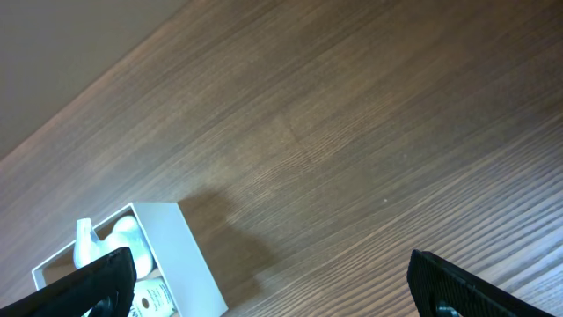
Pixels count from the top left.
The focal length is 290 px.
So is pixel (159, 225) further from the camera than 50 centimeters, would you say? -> no
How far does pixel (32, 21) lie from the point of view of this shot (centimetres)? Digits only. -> 41.0
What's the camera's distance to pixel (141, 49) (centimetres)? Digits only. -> 53.6
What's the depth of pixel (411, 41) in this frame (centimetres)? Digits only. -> 41.8
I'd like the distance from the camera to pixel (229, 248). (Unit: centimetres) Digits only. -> 43.5
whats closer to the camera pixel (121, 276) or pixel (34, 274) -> pixel (121, 276)
